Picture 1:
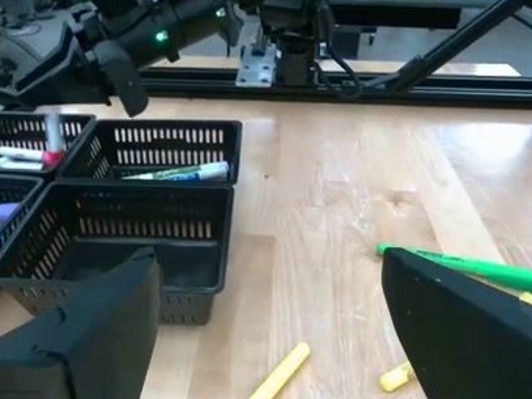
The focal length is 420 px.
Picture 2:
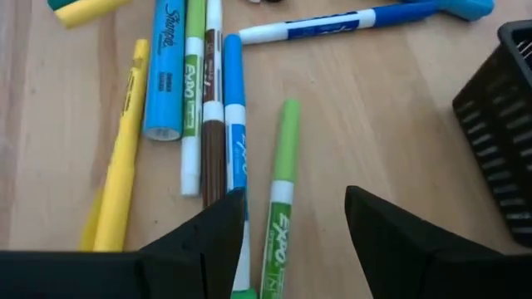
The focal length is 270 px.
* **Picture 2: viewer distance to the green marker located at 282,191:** 0.132 meters
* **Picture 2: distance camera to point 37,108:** 0.138 meters
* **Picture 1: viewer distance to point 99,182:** 0.338 meters
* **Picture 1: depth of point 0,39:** 1.963 meters
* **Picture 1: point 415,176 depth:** 0.452 meters
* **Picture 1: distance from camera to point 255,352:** 0.281 meters
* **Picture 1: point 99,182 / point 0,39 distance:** 2.153 meters
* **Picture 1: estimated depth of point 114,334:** 0.073 meters
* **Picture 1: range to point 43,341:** 0.060 meters
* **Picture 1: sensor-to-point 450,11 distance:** 0.817 meters
